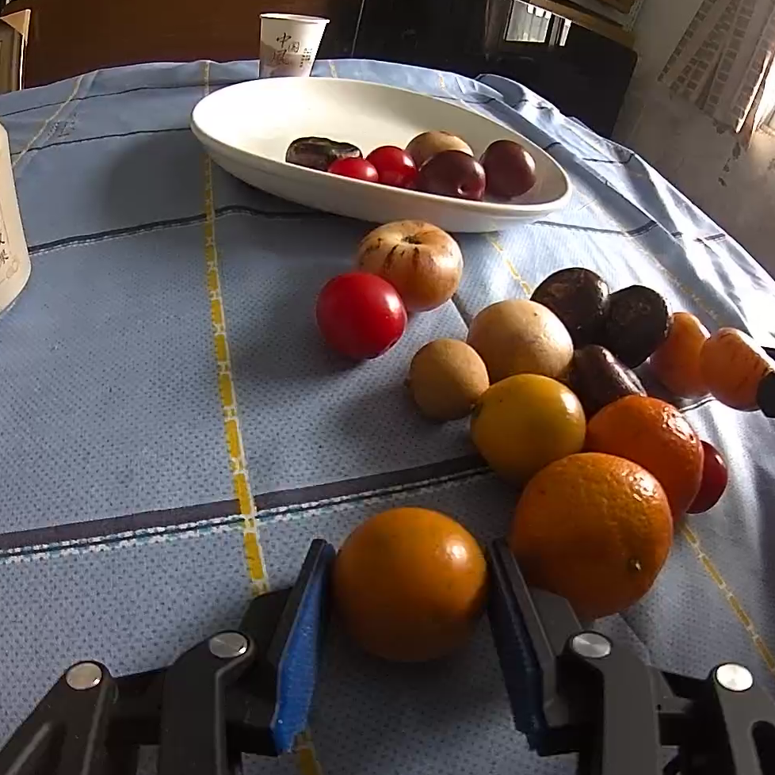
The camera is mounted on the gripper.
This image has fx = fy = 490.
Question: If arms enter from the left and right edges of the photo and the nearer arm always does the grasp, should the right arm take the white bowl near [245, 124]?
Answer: No

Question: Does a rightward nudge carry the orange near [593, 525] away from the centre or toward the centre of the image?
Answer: Away from the centre

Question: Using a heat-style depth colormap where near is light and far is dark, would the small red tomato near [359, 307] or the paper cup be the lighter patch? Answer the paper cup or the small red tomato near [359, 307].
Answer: The small red tomato

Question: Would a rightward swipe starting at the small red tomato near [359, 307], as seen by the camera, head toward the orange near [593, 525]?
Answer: Yes

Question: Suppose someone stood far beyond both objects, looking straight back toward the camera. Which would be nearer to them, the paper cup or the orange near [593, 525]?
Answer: The paper cup

